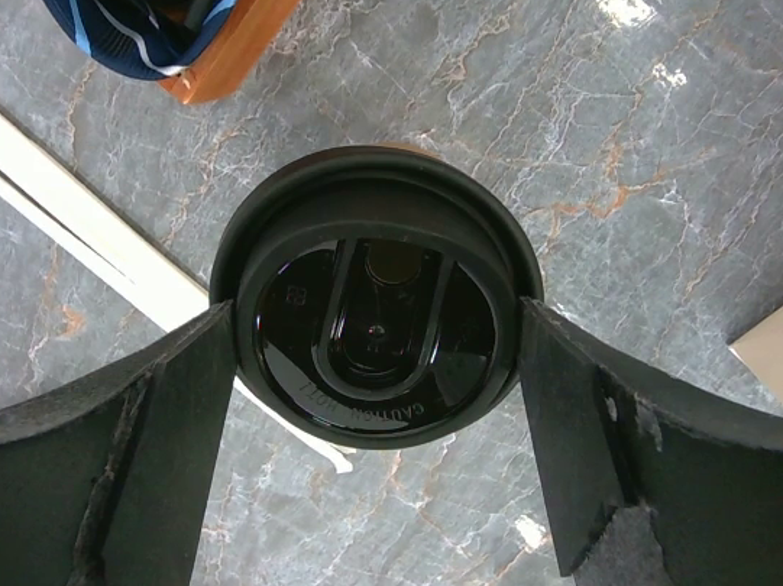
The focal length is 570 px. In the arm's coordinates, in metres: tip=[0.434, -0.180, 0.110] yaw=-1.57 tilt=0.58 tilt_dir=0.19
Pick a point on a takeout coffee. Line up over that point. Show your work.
Takeout coffee: at (377, 329)
Spot straight below the gripper: (377, 314)
Error right in the image ≈ 0.000 m
Error up in the image ≈ -0.003 m
Image right, in the arm's axes = (cos(yaw), sin(yaw)) = (cos(-1.57), sin(-1.57)) = (0.001, -1.000)
Image up, in the arm's axes = (-sin(yaw), cos(yaw)) = (1.000, 0.001)
Move = error right · image right + error up · image up = 0.000 · (0.001, -1.000) + (-0.003) · (1.000, 0.001) = (-0.003, 0.000) m
New position = tip + move = (0.434, -0.180) + (-0.003, 0.000) = (0.431, -0.180) m
Length of the move = √((-0.003)² + 0.000²) = 0.003 m
Lined up before the move (within 0.02 m)? 0.003 < 0.02, so yes
